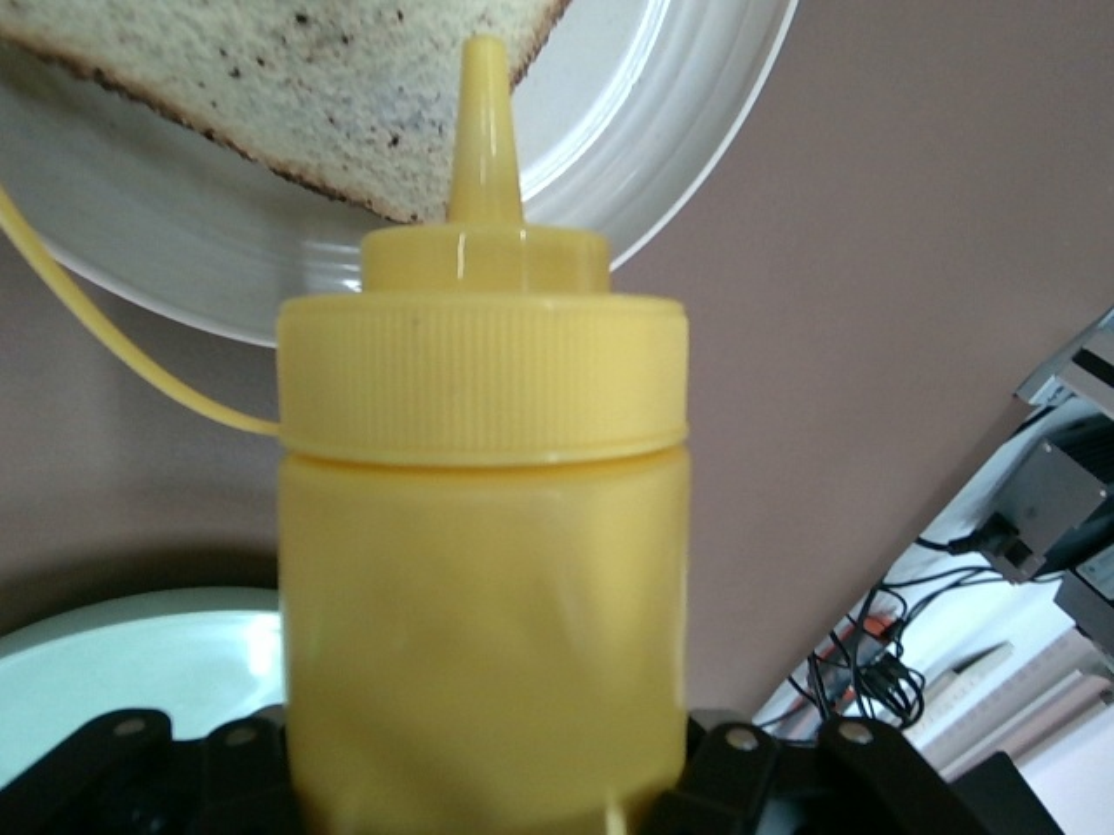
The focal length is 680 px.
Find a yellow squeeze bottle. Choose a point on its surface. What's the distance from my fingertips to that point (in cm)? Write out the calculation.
Where the fingertips would meet: at (516, 665), depth: about 16.4 cm
Yellow squeeze bottle: at (484, 477), depth: about 7.4 cm
Ahead = object depth - fingertip depth = 7.4 - 16.4 = -9.0 cm
Right of the fingertips: about 0.2 cm
Down from the fingertips: about -5.3 cm
Total distance = sqrt(ahead^2 + right^2 + down^2) = sqrt((-9.0)^2 + 0.2^2 + (-5.3)^2) = 10.4 cm
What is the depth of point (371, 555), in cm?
7.5
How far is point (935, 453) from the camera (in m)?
0.444
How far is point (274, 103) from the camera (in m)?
0.147
